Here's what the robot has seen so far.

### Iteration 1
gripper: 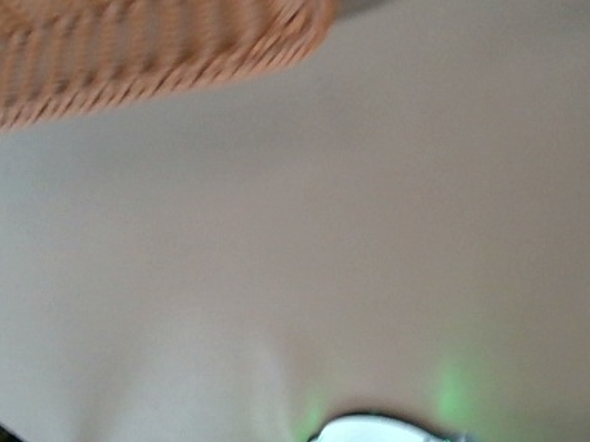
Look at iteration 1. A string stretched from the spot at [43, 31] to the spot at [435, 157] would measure 0.26 meters.
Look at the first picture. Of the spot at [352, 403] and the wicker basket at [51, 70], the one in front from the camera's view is the wicker basket at [51, 70].

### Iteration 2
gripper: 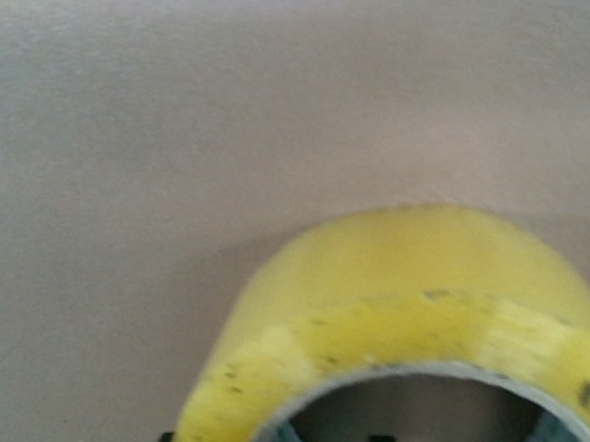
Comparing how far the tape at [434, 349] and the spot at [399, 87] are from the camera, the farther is the spot at [399, 87].
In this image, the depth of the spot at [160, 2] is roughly 0.14 meters.
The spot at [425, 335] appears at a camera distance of 0.10 meters.

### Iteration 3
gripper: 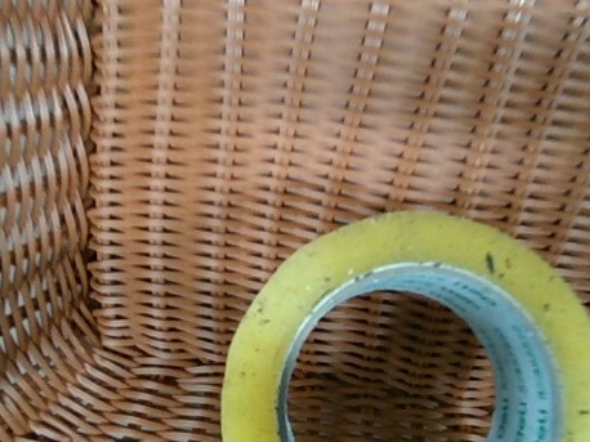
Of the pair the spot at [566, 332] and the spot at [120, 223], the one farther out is the spot at [120, 223].

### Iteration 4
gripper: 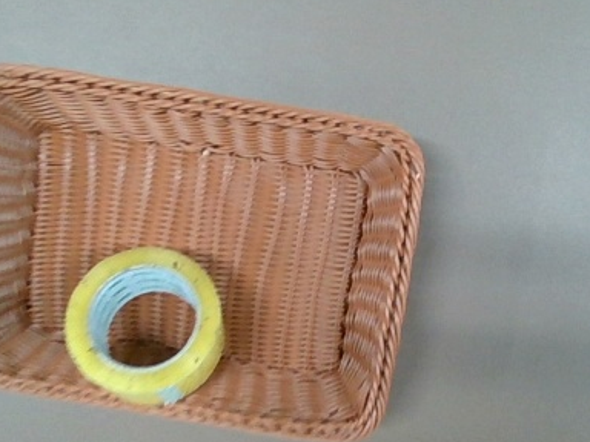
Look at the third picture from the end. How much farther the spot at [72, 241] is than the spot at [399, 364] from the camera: 0.06 meters.
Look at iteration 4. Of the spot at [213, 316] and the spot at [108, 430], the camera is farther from the spot at [108, 430].
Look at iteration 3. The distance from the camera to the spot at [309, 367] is 0.24 meters.
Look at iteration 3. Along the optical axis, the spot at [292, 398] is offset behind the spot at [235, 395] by 0.08 meters.
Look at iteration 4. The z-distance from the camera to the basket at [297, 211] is 0.50 meters.
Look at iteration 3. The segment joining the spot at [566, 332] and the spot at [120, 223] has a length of 0.16 meters.
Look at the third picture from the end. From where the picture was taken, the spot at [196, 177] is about 0.15 meters away.
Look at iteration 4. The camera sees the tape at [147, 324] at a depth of 0.51 meters.
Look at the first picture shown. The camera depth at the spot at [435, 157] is 0.38 meters.
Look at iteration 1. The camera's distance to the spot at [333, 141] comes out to 0.40 meters.
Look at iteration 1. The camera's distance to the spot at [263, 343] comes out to 0.58 meters.
